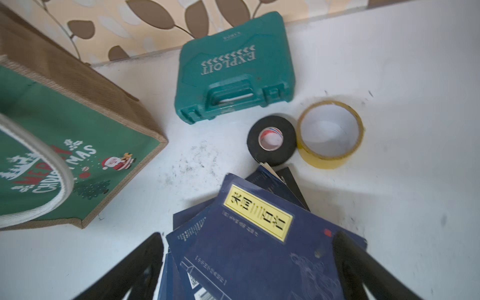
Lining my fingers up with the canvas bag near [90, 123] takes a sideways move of 252 millimeters left.
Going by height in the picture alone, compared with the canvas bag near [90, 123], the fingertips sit lower.
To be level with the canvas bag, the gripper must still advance 195 millimeters.
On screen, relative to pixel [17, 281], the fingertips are higher.
